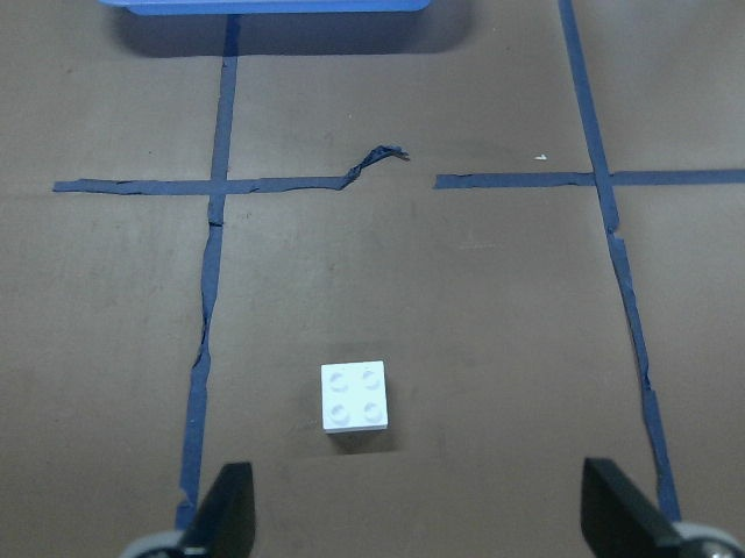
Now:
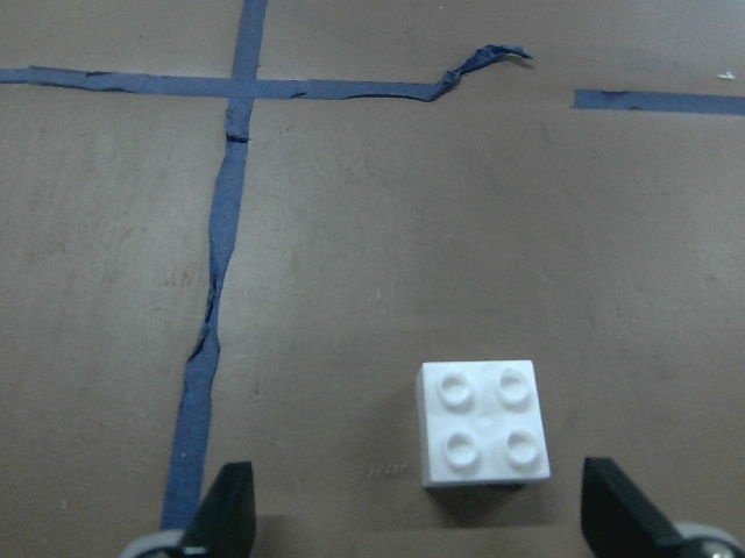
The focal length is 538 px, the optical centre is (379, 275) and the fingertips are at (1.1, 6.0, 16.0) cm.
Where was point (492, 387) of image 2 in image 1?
[359, 377]
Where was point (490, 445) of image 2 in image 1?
[355, 409]
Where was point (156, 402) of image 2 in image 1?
[176, 392]
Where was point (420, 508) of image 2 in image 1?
[324, 444]
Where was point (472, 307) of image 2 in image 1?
[359, 327]
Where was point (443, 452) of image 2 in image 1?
[329, 414]
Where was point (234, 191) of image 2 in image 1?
[215, 260]
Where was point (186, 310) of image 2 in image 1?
[190, 337]
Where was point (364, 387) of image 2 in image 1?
[294, 378]
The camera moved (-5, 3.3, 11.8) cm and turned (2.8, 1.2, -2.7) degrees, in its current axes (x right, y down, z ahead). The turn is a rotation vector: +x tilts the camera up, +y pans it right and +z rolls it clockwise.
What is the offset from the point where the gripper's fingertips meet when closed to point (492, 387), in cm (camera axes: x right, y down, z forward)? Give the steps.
Same point in image 1: (359, 377)
Lens distortion: small
Without the rotation = (359, 377) rotated by (-2.8, -1.2, 2.7) degrees = (342, 403)
Shift in x = 342 - 492 = -150 px
Pixels from centre = 342 - 379 = -37 px
Depth = (focal length * move right - pixels from centre * move ahead) / shift = (538 * (-5) - (-37) * 11.8) / (-150) = (-2690 - (-436.6)) / (-150) = -2253.4 / (-150) = 15.0 cm
Right of the camera = (x - centre x) * depth / focal length = (492 - 379) * 15.0 / 538 = 3.2 cm
Down from the camera = (y - centre y) * depth / focal length = (387 - 275) * 15.0 / 538 = 3.1 cm
From the fingertips = (right, down, depth) - fingertips = (3.2, 3.1, 15.0) - (1.1, 6.0, 16.0) = (2.1, -2.9, -1.0) cm
Would the fingertips close on that exact spot? no
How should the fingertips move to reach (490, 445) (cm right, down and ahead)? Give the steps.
Same point in image 1: (355, 409)
Lens distortion: small
Without the rotation = (355, 409) rotated by (-2.8, -1.2, 2.7) degrees = (336, 436)
Shift in x = 336 - 490 = -154 px
Pixels from centre = 336 - 379 = -43 px
Depth = (focal length * move right - pixels from centre * move ahead) / shift = (538 * (-5) - (-43) * 11.8) / (-154) = (-2690 - (-507.4)) / (-154) = -2182.6 / (-154) = 14.2 cm
Right of the camera = (x - centre x) * depth / focal length = (490 - 379) * 14.2 / 538 = 2.9 cm
Down from the camera = (y - centre y) * depth / focal length = (445 - 275) * 14.2 / 538 = 4.5 cm
From the fingertips = (right, down, depth) - fingertips = (2.9, 4.5, 14.2) - (1.1, 6.0, 16.0) = (1.8, -1.5, -1.8) cm
Would the fingertips close on that exact spot? maybe
